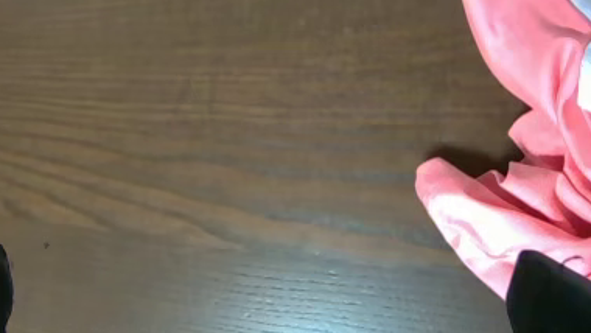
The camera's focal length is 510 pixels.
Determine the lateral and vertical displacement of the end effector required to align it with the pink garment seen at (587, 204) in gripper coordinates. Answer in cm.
14.2 cm right, 6.0 cm down
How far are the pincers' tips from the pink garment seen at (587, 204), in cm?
18.9 cm
